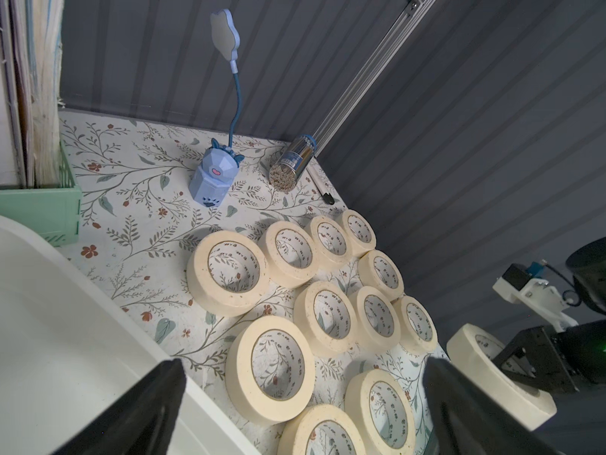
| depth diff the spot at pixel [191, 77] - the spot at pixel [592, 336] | 207 mm |
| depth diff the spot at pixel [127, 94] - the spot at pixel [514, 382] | 115 mm |
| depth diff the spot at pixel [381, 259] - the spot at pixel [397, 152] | -127 mm |
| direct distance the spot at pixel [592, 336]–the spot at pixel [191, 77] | 697 mm |
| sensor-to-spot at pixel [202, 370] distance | 305 mm |
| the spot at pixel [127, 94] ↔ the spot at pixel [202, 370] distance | 454 mm |
